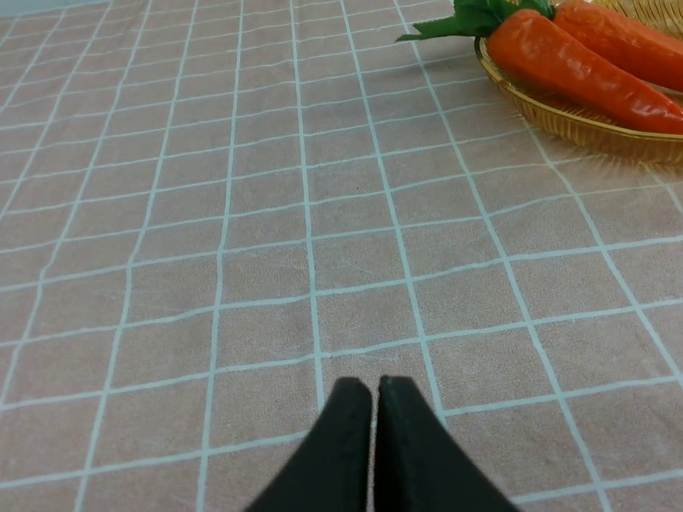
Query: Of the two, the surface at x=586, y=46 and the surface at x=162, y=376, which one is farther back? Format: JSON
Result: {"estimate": "surface at x=586, y=46"}
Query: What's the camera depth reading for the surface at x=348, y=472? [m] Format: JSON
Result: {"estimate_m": 0.082}
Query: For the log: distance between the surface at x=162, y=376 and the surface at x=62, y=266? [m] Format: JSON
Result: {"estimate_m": 0.113}
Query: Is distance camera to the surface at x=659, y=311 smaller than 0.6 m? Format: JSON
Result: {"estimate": true}
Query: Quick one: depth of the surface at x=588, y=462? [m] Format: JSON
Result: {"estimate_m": 0.231}
